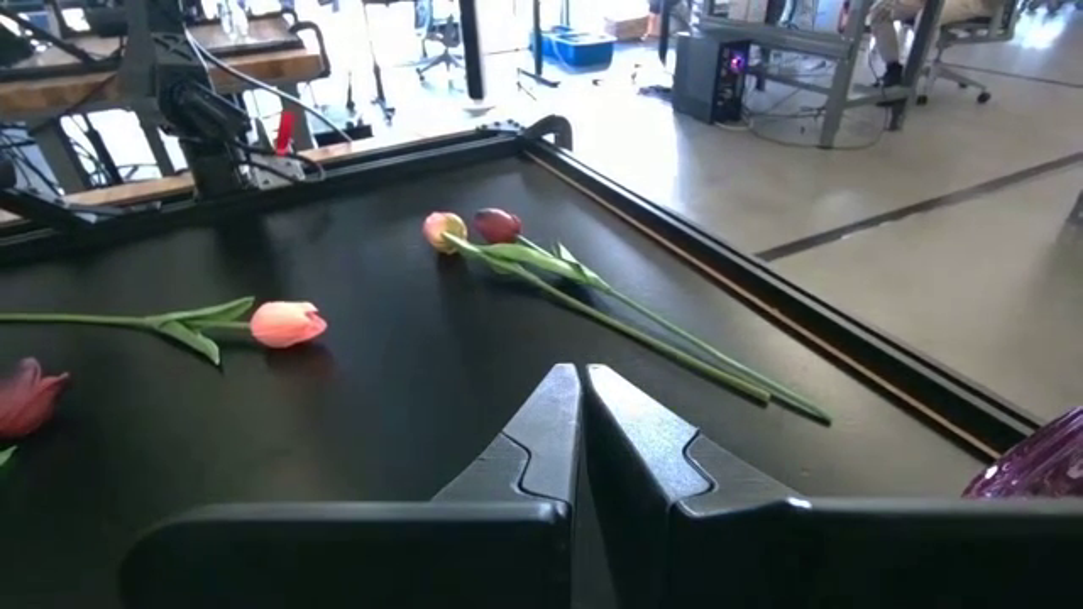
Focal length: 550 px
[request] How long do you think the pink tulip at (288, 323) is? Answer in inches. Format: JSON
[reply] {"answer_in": 2.0}
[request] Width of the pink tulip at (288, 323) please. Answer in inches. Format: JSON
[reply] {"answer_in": 1.2}
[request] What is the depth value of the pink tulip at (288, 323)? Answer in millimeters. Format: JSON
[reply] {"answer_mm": 380}
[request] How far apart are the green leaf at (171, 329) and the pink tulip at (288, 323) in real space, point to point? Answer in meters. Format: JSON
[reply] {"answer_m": 0.104}
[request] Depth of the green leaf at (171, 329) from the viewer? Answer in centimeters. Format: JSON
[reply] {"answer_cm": 40.7}
